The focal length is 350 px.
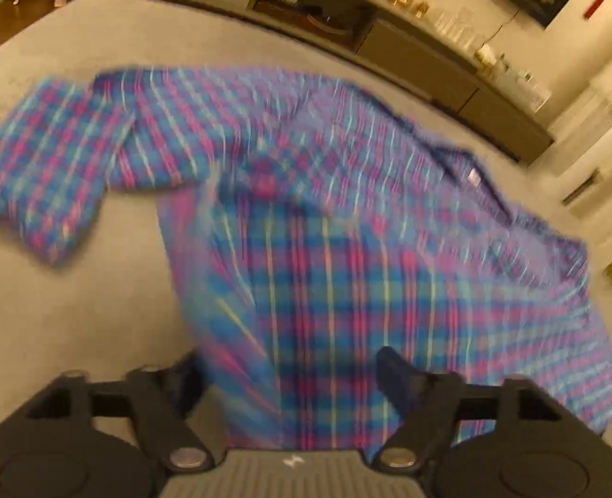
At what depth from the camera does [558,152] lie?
160.3 cm

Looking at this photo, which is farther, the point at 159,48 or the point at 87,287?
the point at 159,48

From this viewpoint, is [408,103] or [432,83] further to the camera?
[432,83]

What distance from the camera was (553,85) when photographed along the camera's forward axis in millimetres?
1598

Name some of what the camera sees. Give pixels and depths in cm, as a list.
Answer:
- long low cabinet (387, 34): 124.6 cm

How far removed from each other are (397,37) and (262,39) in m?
1.118

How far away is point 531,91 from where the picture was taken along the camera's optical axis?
1596 millimetres

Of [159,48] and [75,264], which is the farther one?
[159,48]

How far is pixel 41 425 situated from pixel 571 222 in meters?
0.904

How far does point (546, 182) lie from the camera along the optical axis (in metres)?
1.706

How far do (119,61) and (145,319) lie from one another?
0.256m

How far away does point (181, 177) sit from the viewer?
0.683 feet

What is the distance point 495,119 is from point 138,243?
1795 mm

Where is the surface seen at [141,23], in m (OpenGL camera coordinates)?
(-0.189, 0.269, -0.323)

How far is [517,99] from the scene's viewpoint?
1.576 metres

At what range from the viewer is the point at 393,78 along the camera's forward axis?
4.600 feet

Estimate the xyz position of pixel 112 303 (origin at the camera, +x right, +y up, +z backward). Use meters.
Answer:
(-0.099, -0.027, -0.161)

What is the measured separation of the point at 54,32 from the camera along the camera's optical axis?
0.846 ft
